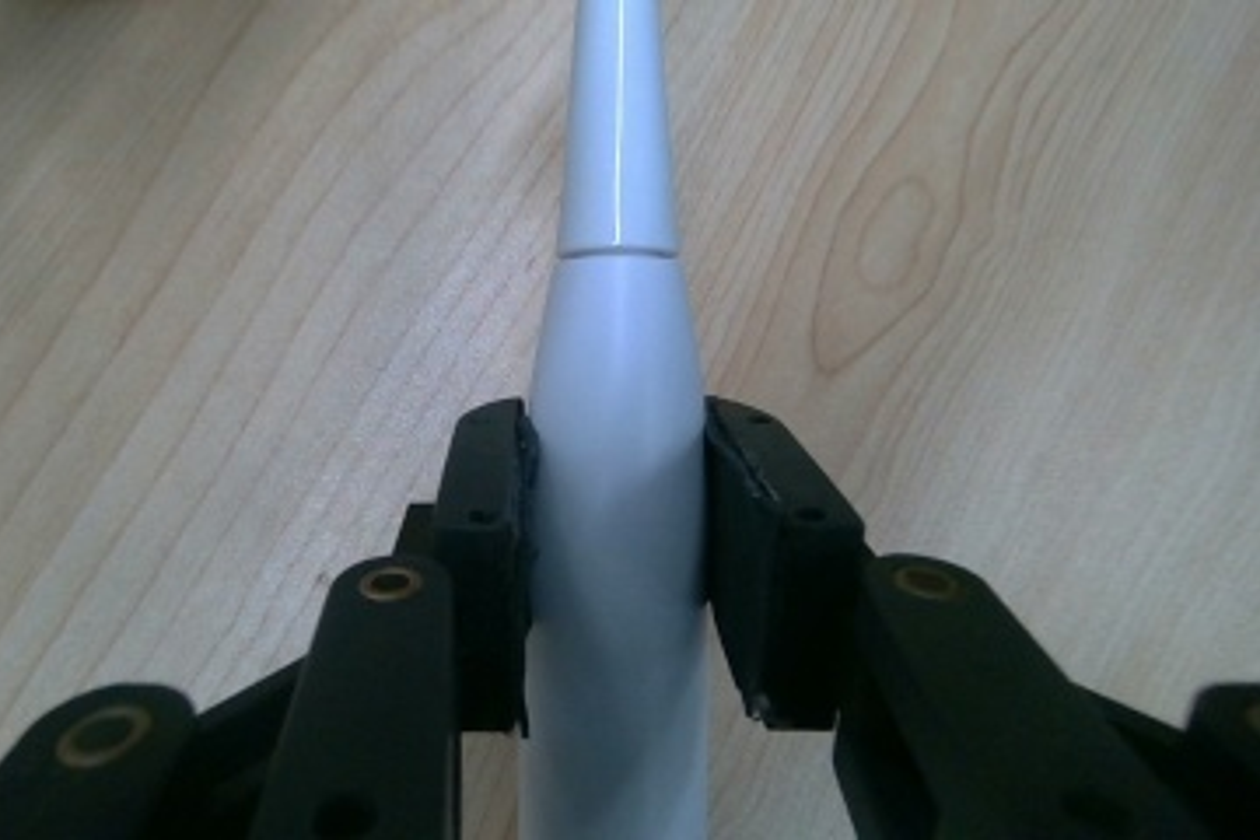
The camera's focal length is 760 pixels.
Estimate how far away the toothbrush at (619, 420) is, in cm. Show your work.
Real span ≈ 2.1 cm
Edges: (533, 420), (701, 420)
Apparent span = 701 - 533 = 168 px
Distance = focal length × real span / apparent span = 760 × 2.1 / 168 = 9.5 cm
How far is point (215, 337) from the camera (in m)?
0.14
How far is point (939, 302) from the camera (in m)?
0.14
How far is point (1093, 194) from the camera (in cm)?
14.8
